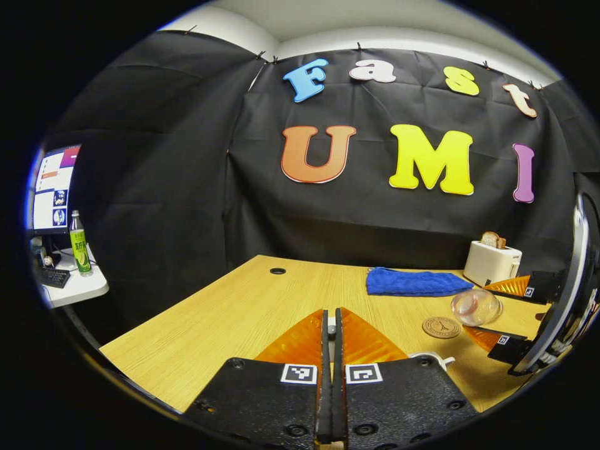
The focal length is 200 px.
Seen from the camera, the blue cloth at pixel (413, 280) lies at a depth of 19.2 in.
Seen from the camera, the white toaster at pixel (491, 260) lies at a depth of 15.0 in.
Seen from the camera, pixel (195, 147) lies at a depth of 27.0 in.
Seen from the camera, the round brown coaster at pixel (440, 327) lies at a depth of 11.0 in.
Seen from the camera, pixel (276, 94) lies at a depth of 31.3 in.
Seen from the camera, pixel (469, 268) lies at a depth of 19.4 in.
